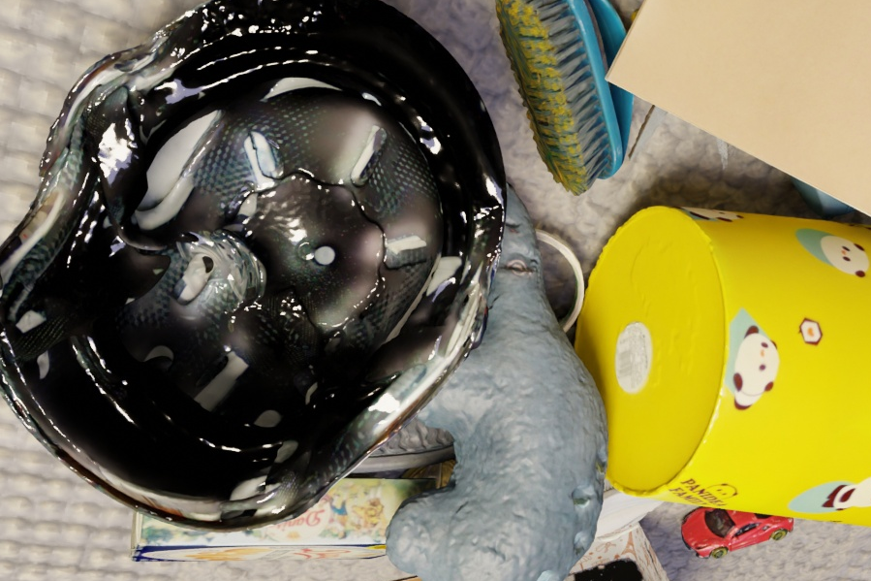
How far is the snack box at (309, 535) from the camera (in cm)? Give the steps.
Edges: (133, 518), (397, 510)
True size: about 18.3 cm
Apparent size = sqrt((397 - 133)^2 + (518 - 510)^2) = 264 px
Focal length: about 890 px
Depth = focal length * true size / apparent size = 890 * 18.3 / 264 = 61.7 cm
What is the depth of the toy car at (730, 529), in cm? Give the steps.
Edges: (682, 521), (791, 531)
True size: about 10.4 cm
Apparent size = sqrt((791 - 682)^2 + (531 - 521)^2) = 109 px
Depth = focal length * true size / apparent size = 890 * 10.4 / 109 = 84.9 cm
